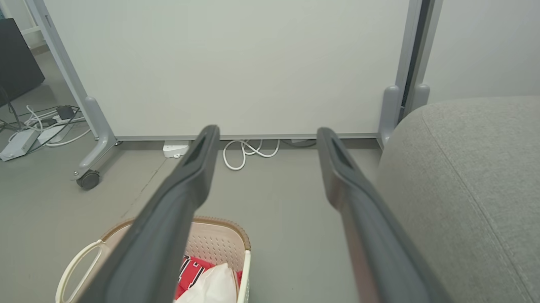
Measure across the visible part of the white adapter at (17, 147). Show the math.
True size ~ 16.3 cm
Edge pixels: (7, 160), (32, 130)
Size in pixels = sqrt((32 - 7)**2 + (160 - 130)**2) = 39 px
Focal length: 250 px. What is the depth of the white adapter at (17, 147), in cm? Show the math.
Depth = focal length * true size / size in pixels = 250 * 16.3 / 39 = 104.5 cm
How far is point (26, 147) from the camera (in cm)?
100.4
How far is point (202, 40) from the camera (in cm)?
66.5
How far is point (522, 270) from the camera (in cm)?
18.0
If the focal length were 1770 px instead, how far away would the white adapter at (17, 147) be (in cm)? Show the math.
Depth = focal length * true size / size in pixels = 1770 * 16.3 / 39 = 739.8 cm
